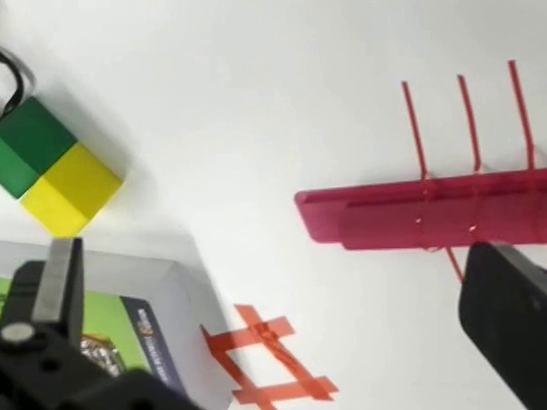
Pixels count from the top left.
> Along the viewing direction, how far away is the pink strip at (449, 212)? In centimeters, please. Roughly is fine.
approx. 42 centimeters
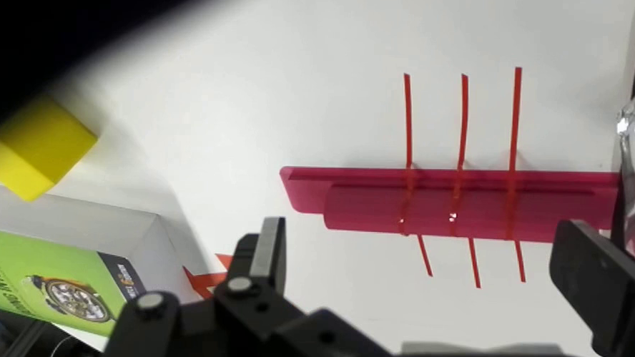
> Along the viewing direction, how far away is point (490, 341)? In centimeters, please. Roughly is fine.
approx. 39 centimeters
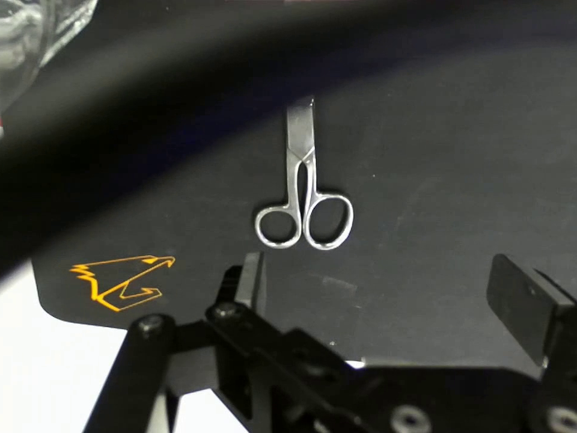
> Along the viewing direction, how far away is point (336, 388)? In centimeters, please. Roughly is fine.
approx. 8 centimeters
